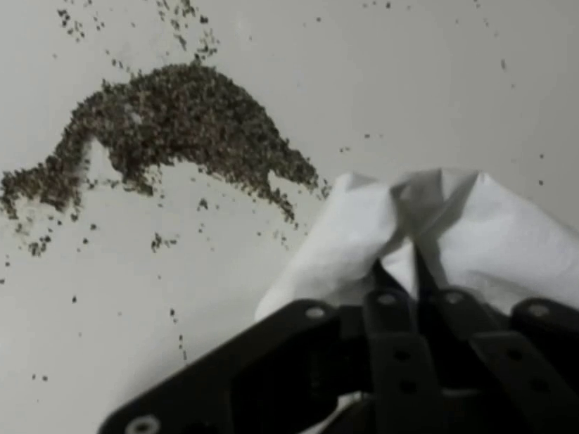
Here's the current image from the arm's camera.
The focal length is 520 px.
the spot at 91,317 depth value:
16.6 cm
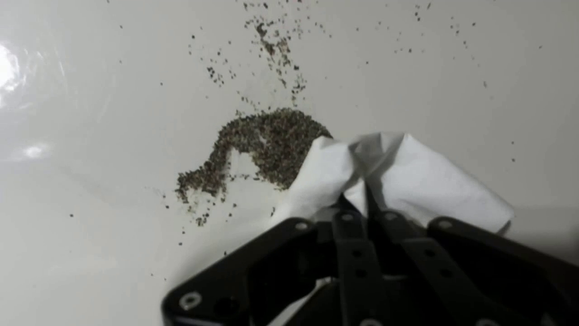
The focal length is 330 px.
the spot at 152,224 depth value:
15.8 cm
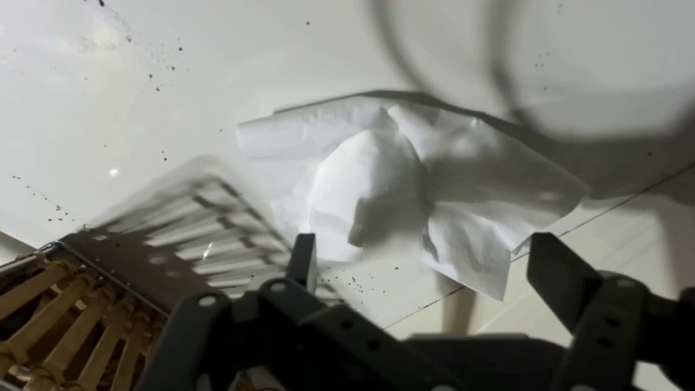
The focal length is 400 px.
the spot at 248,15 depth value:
16.1 cm
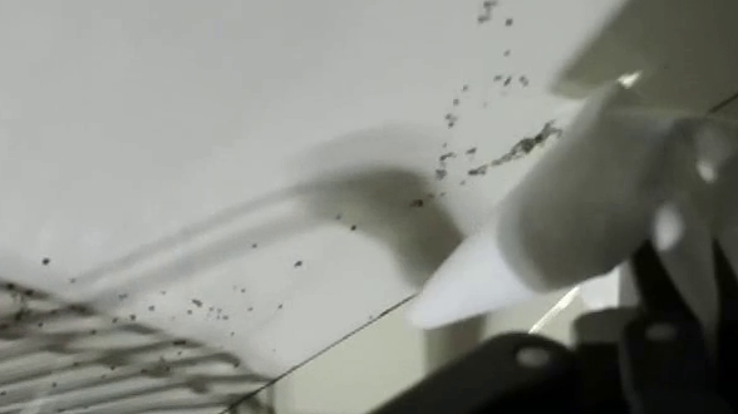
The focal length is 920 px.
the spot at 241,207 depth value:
22.0 cm
